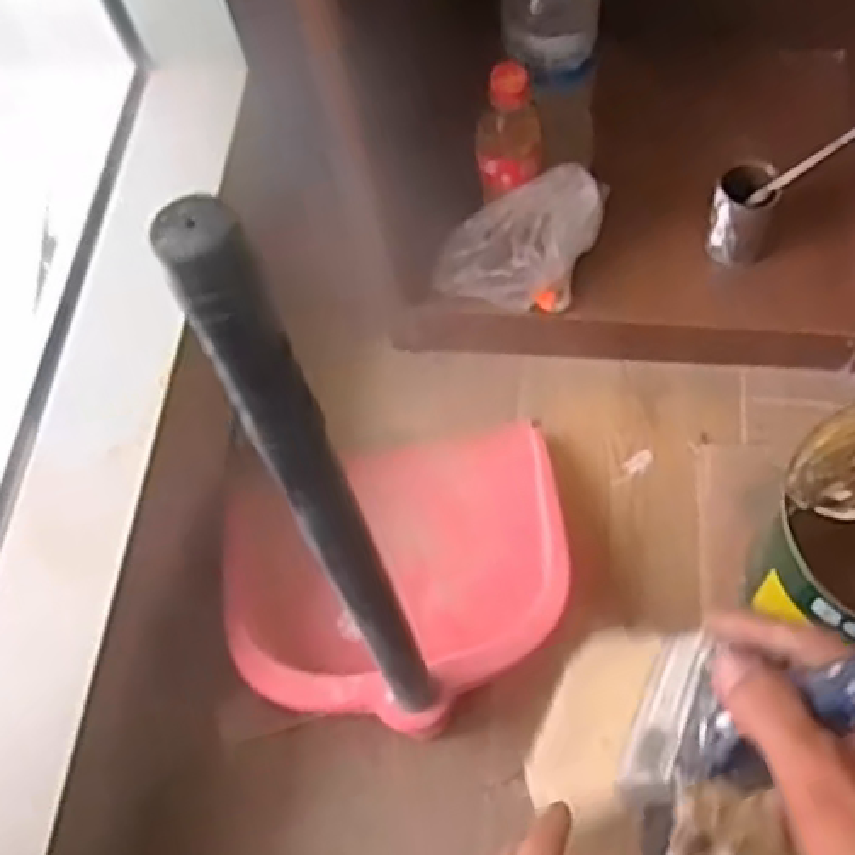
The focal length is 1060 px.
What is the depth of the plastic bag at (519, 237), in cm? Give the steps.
Edge pixels: (445, 240), (597, 239)
True span ≈ 12.8 cm
Span in the image = √((597 − 445)² + (240 − 239)²) = 152 px
Depth = focal length × true span / span in the image = 1060 × 12.8 / 152 = 89.3 cm
